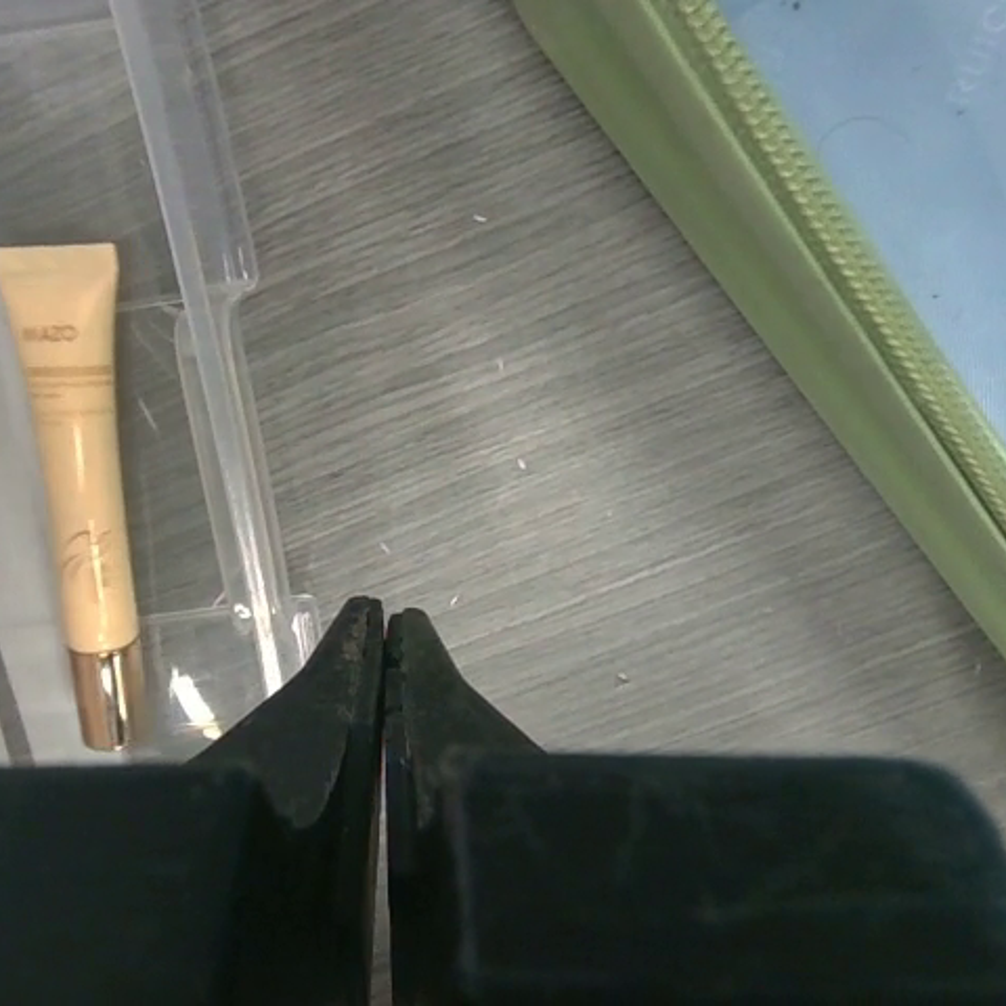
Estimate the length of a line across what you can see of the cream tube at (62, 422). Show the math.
True size ~ 12.6 cm
Endpoints: (52, 245), (82, 737)
Size in pixels = sqrt((82 - 52)**2 + (737 - 245)**2) = 493 px
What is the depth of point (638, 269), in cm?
22.3
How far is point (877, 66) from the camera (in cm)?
20.3
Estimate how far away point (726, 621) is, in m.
0.254
